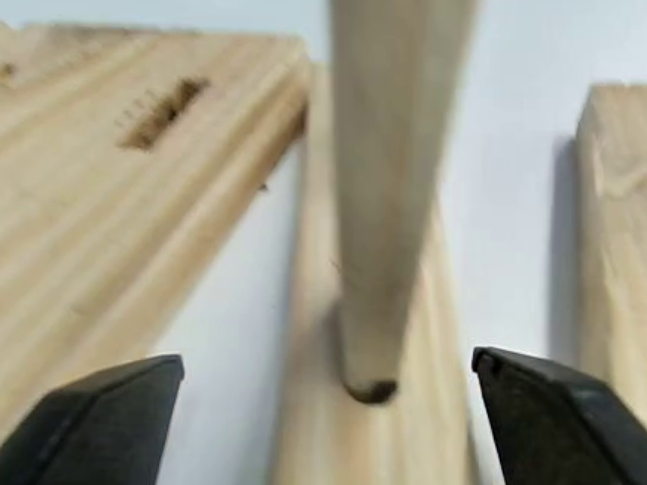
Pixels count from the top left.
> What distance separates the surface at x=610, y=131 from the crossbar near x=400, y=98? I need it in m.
0.124 meters
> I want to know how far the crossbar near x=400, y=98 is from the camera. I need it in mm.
48 millimeters
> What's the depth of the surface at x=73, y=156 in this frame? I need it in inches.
6.5 inches
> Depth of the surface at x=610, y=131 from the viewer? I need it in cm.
14.1 centimeters
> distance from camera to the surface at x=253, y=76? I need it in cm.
18.5 centimeters
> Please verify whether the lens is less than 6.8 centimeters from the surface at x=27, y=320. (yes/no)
no
